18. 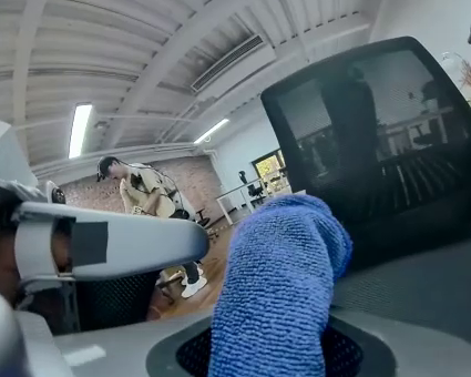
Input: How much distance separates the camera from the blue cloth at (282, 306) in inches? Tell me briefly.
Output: I'd estimate 1.9 in.
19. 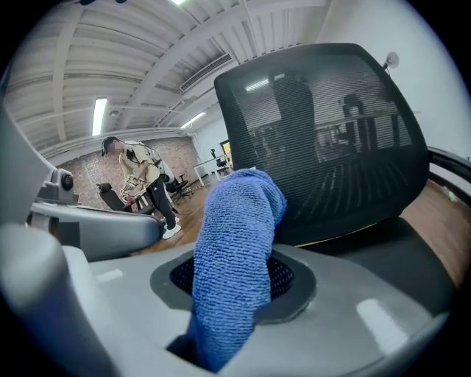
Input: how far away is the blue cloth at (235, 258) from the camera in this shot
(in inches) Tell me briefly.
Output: Its depth is about 2.0 in.
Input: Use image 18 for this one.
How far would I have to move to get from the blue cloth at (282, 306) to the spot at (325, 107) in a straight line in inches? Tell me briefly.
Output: The distance is about 16.7 in.
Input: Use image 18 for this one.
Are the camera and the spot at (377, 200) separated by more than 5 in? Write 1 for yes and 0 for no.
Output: 1
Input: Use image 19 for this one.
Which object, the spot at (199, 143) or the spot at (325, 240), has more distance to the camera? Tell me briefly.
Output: the spot at (199, 143)
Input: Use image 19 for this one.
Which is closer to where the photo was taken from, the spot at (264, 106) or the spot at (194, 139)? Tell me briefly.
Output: The spot at (264, 106).
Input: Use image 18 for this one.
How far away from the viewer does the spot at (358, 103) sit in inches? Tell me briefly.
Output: Maybe 12.0 in.
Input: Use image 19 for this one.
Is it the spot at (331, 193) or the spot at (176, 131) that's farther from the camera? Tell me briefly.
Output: Looks like the spot at (176, 131).
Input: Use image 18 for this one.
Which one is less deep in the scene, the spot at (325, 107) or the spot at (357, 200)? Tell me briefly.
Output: The spot at (357, 200) is nearer the lens.
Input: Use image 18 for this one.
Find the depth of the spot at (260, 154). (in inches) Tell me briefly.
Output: About 211.9 in.
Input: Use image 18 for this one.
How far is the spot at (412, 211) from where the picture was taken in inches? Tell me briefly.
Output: That's 9.2 in.
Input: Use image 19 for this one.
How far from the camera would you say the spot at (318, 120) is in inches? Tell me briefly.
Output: The depth is 6.1 in.
